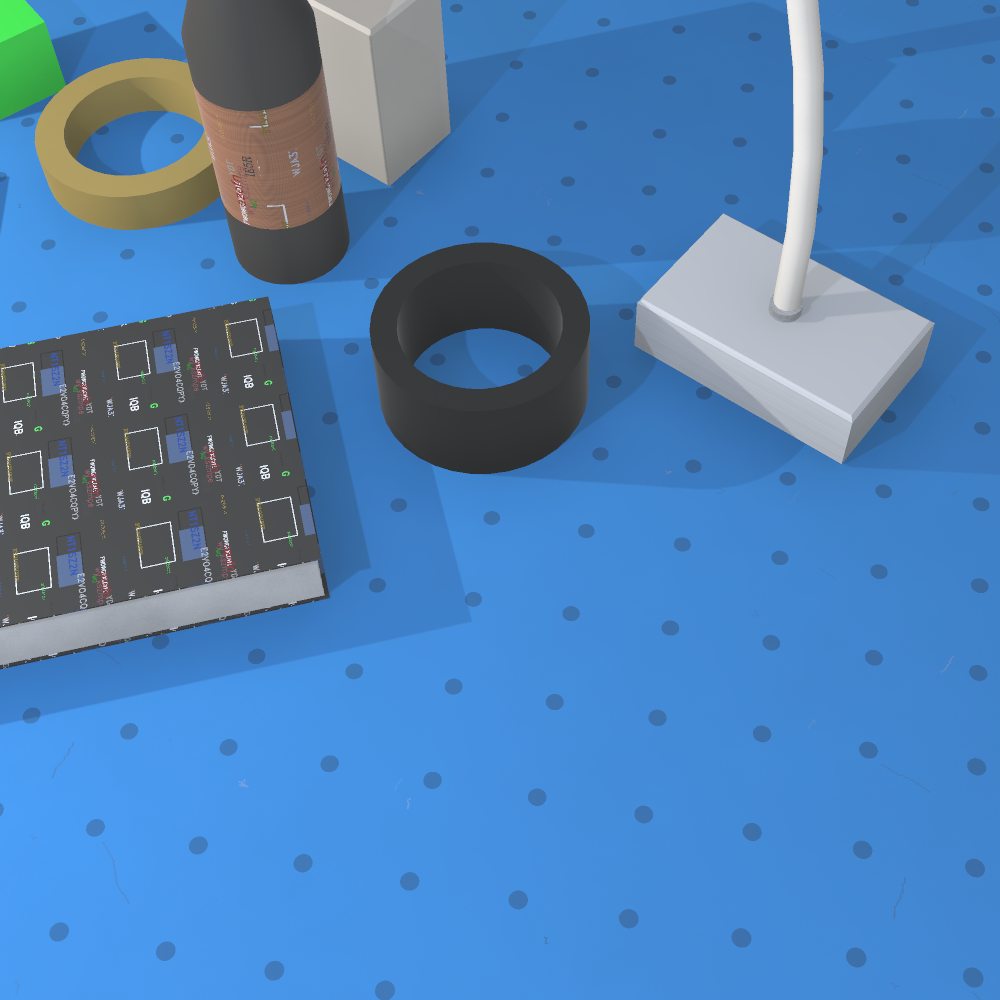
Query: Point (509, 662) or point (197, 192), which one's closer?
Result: The closer one is point (509, 662).
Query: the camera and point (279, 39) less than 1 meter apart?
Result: yes
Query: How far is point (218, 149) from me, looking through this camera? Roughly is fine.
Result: Around 0.73 meters.
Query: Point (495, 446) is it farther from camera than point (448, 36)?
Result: no
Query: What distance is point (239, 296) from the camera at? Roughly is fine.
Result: Around 0.79 meters.
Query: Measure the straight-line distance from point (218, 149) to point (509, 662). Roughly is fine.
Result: Estimated: 0.28 meters.
